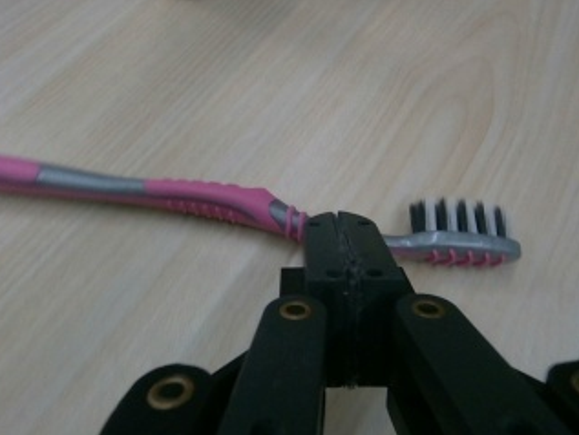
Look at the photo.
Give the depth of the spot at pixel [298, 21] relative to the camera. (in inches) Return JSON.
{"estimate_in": 6.3}
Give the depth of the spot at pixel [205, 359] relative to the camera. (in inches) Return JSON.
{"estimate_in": 4.2}
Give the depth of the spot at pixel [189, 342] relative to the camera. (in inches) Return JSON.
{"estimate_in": 4.3}
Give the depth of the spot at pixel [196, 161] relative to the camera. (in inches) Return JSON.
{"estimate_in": 5.2}
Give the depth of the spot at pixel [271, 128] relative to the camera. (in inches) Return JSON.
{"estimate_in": 5.4}
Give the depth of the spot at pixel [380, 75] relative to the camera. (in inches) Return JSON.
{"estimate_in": 5.8}
